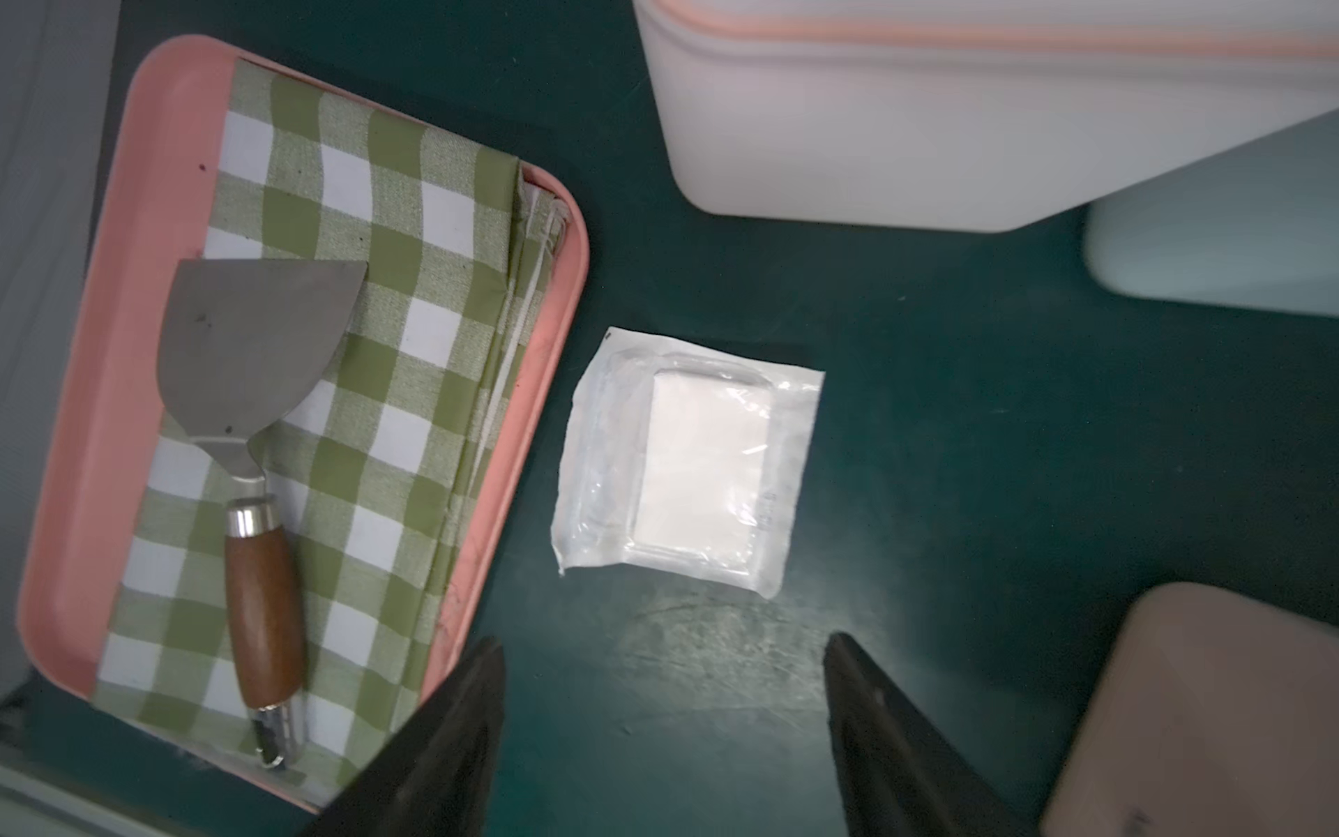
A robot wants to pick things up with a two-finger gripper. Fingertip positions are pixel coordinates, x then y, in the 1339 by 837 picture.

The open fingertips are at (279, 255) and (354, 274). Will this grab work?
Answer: No

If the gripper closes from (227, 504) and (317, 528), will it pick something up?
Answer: Yes

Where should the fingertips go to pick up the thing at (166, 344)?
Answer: [[225, 488], [312, 502]]

